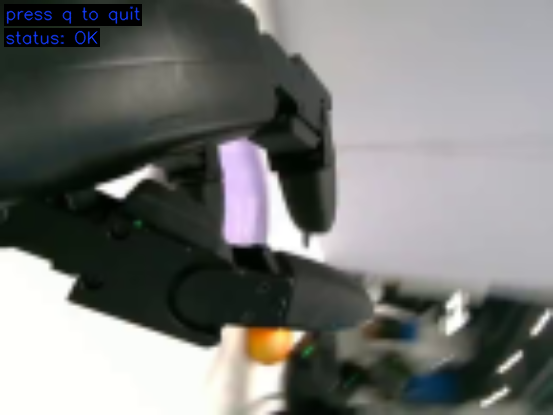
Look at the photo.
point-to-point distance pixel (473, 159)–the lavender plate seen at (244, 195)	463 mm
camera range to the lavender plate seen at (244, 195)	388 mm
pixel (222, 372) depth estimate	352 mm
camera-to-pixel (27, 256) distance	180 mm
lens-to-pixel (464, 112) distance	589 mm
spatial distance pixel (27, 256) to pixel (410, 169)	627 mm
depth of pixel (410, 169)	663 mm
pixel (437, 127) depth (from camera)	613 mm
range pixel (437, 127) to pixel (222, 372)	537 mm
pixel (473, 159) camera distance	619 mm
